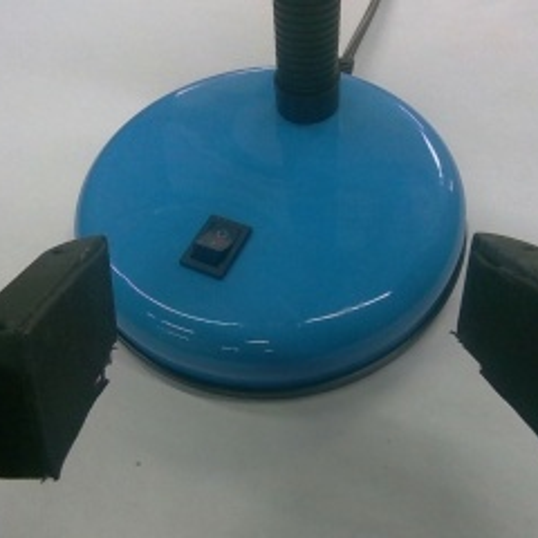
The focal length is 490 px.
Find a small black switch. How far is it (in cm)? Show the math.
Pixel: (218, 240)
Opposite edges: (198, 235), (234, 257)
Span in pixels = √((234 - 198)² + (257 - 235)²) = 42 px
Real span ≈ 1.4 cm
Distance = focal length · real span / span in pixels = 490 · 1.4 / 42 = 16.3 cm
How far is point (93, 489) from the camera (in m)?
0.140
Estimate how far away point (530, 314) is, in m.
0.082
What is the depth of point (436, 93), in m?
0.224
